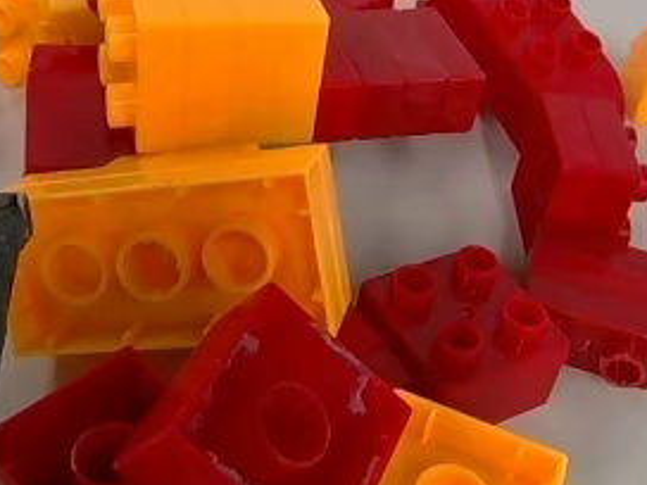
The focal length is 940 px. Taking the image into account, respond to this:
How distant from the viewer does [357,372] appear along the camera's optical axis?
0.134m

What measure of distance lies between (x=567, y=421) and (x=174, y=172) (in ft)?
0.314

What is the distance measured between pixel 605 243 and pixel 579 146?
22mm

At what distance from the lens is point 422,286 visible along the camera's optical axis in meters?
0.181

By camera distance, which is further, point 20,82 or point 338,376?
point 20,82

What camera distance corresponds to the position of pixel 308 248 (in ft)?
0.556

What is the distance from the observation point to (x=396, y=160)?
24.4 cm

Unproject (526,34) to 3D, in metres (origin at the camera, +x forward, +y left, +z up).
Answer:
(0.248, -0.054, 0.056)

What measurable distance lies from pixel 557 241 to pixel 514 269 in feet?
0.056

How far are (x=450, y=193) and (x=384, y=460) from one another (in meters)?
0.119

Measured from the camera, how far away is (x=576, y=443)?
192 millimetres

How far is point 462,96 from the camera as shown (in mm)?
220

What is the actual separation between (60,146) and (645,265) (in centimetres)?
12.6

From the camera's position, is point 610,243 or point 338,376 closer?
point 338,376

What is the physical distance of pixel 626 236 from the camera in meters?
0.211

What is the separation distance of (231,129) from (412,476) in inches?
2.80

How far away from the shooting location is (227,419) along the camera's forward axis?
0.128 meters

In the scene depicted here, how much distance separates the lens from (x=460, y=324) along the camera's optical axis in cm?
17.4

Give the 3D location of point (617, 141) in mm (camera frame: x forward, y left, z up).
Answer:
(213, -67, 23)

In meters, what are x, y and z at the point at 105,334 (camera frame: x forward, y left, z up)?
(0.168, 0.039, -0.016)

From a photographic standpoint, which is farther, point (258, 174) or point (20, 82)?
point (20, 82)
